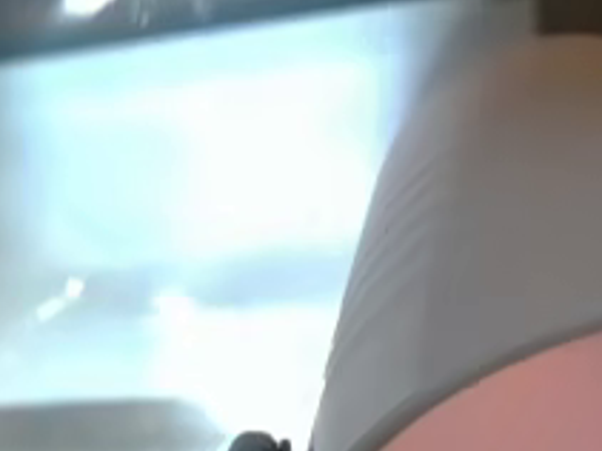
- the point at <218, 55> observed depth: 15.6 cm
- measured distance the point at <309, 109> to the point at <198, 61>: 2.1 cm
- closer to viewer the point at <121, 258> vs the point at <486, 21>: the point at <486, 21>
